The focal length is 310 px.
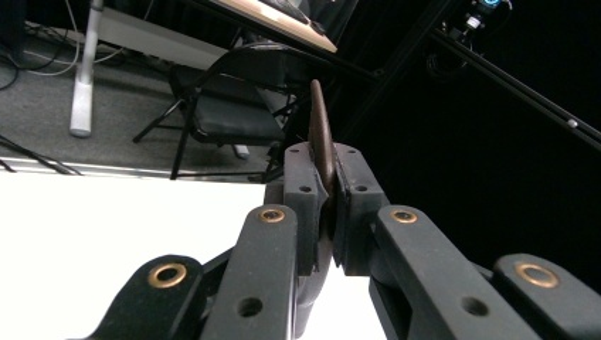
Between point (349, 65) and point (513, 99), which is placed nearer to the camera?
point (513, 99)

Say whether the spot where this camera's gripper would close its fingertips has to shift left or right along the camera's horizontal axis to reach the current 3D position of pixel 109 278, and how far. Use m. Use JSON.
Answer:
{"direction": "left", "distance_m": 0.206}

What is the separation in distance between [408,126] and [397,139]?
0.242 feet

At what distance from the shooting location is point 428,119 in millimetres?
1262

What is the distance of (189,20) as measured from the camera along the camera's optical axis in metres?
1.557

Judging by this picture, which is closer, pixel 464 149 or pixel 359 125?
pixel 464 149

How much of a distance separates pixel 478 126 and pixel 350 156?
1203mm

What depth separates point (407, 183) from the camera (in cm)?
132.0

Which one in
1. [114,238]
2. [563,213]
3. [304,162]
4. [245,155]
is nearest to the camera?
[304,162]

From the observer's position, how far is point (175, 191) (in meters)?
0.466

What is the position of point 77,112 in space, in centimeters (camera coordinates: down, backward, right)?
(-23.6, -124.7, -91.2)

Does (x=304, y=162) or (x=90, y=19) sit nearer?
(x=304, y=162)

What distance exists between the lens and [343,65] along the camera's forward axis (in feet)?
4.021

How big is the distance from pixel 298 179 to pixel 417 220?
34mm

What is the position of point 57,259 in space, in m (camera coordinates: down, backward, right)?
(0.089, -0.302, -0.241)

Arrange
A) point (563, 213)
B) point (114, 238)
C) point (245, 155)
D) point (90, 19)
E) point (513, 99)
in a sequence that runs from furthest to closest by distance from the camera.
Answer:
point (245, 155) > point (90, 19) > point (513, 99) > point (563, 213) > point (114, 238)

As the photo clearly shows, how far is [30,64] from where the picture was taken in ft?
4.386

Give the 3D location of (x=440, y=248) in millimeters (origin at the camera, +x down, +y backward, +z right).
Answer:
(16, -63, 29)

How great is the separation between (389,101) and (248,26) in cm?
73.1

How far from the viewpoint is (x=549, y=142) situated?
95.7cm

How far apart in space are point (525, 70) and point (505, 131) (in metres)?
0.206

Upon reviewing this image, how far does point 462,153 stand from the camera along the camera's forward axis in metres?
1.154

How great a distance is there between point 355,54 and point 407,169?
534 mm

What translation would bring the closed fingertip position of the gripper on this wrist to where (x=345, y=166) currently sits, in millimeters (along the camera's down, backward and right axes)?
(-3, 13, 4)

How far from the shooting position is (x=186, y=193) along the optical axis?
0.477m

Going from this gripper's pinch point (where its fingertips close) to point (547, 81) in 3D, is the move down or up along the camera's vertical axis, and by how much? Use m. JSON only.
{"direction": "up", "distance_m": 0.283}

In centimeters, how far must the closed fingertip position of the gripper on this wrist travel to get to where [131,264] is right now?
31.6
